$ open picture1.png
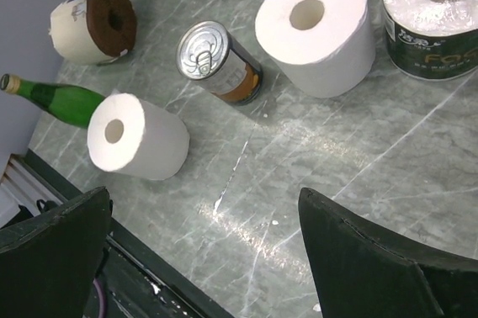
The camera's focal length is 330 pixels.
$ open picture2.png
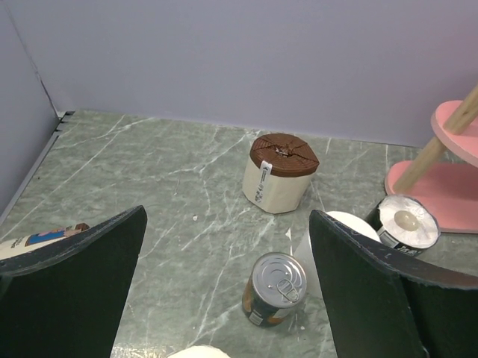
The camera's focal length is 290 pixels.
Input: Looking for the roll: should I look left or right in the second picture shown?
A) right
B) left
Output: A
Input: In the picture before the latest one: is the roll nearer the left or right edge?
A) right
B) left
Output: A
